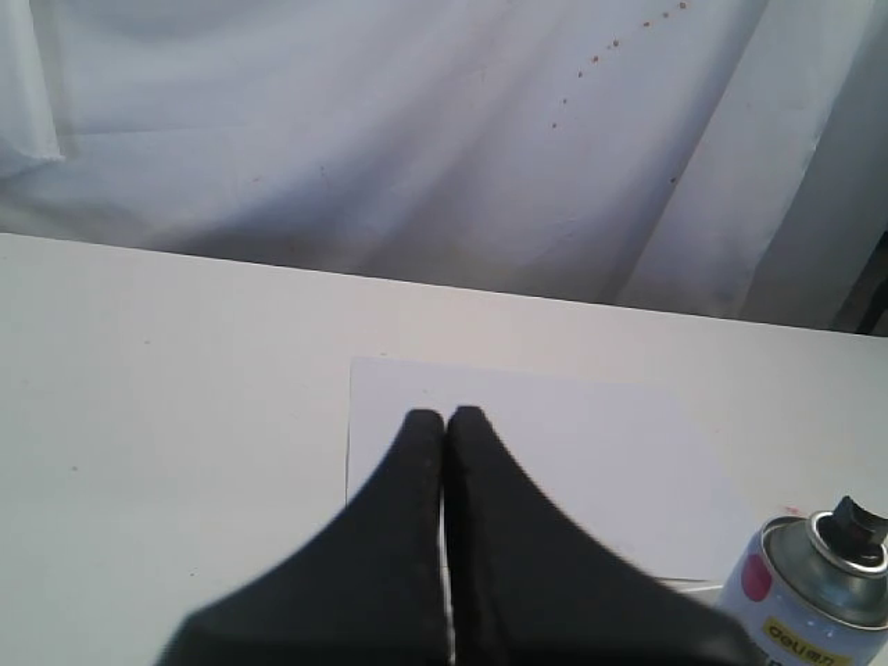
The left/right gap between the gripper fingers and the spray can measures 15 centimetres to the right.
